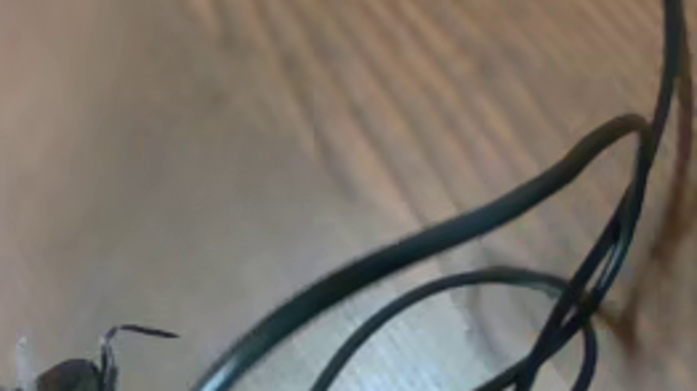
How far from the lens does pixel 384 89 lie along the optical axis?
0.33m

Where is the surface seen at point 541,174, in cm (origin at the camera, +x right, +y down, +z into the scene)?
(6.8, -0.7, 29.9)

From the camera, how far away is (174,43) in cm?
37.6

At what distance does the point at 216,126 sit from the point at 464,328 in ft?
0.43

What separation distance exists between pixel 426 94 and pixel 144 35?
0.444 feet

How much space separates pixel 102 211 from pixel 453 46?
0.17m

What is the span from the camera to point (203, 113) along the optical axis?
1.200 ft

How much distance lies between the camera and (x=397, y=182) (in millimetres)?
324

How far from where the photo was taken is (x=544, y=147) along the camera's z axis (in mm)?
300

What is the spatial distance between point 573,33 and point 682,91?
0.04 m

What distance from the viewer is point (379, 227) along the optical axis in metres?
0.33

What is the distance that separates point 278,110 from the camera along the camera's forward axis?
1.147 feet

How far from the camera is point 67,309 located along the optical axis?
0.38m

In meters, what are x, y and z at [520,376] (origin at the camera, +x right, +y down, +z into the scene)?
(0.059, 0.062, 0.296)

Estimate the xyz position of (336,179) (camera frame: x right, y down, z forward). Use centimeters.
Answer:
(-0.3, -0.7, 33.5)

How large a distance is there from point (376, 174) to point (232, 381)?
0.10 metres

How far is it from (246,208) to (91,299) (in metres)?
0.08

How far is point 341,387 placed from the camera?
325mm
